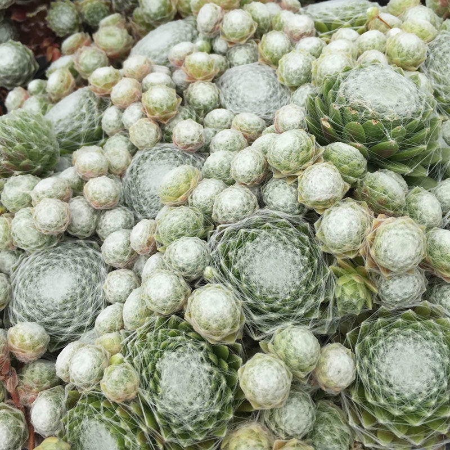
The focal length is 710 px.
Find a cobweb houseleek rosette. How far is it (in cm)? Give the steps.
Pixel: (378, 118)
Opposite edges: (321, 91), (438, 147)
Size in pixels = √((438 - 321)² + (147 - 91)²) = 130 px
True size ≈ 4.6 cm
Distance from the camera = focal length · true size / size in pixels = 710 · 4.6 / 130 = 25.1 cm
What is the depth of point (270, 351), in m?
0.226
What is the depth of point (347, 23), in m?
0.304
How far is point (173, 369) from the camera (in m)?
0.226
